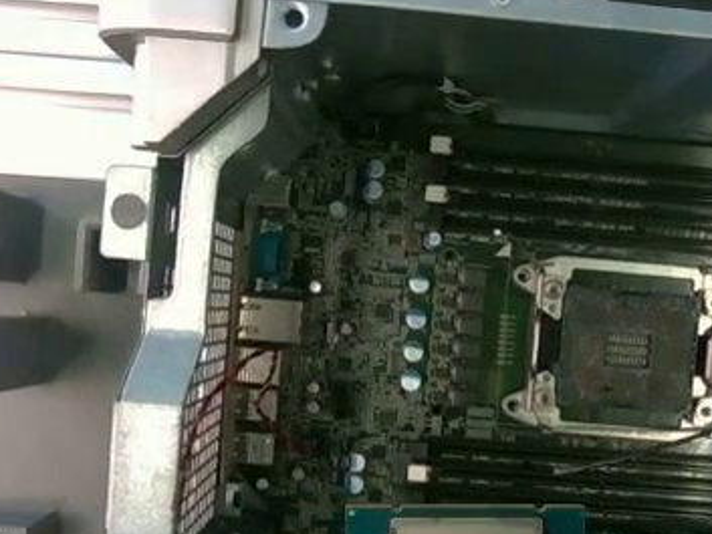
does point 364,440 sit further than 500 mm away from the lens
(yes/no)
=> no
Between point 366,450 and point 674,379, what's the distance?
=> 136 mm
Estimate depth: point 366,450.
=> 341 mm
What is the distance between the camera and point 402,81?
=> 293 mm
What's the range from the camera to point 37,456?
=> 361 mm
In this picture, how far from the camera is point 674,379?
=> 332 mm
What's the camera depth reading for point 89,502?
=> 359 mm
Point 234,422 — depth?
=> 328 mm
